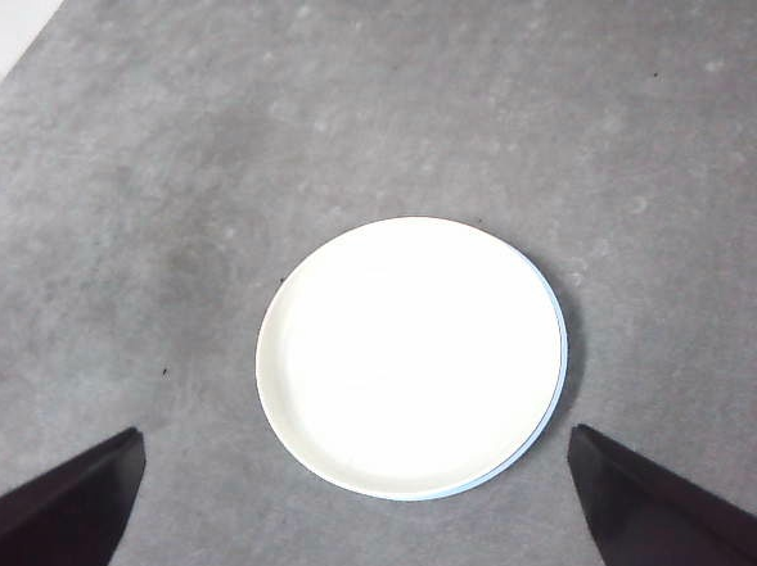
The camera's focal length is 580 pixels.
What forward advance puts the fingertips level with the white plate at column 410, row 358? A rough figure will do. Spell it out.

two hundred sixty-three millimetres

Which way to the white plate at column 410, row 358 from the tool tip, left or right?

right

